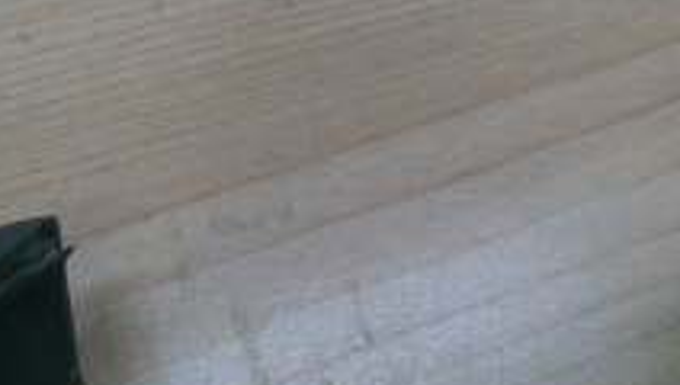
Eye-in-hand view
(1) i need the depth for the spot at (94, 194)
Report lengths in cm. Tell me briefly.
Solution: It's 11.0 centimetres away.
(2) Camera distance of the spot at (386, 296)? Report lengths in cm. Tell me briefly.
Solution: The spot at (386, 296) sits about 10.3 centimetres away.
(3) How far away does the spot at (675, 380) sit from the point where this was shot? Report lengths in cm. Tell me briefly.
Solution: The spot at (675, 380) sits about 9.7 centimetres away.
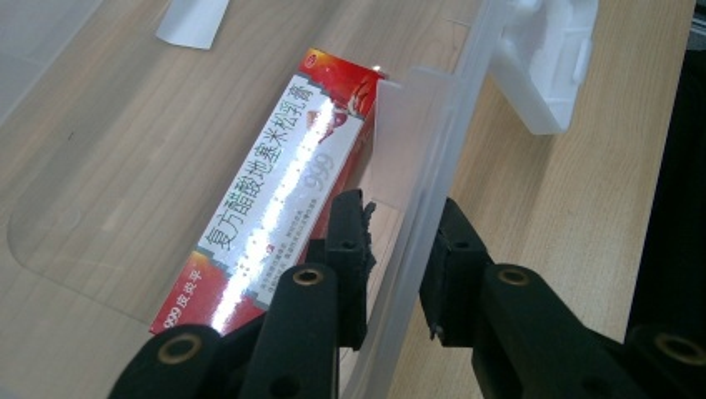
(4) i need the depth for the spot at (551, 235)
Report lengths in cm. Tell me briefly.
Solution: It's 17.3 centimetres away.
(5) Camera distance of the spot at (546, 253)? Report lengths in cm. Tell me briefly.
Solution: The spot at (546, 253) sits about 17.1 centimetres away.
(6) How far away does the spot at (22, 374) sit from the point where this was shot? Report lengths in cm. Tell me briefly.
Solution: The spot at (22, 374) sits about 15.6 centimetres away.
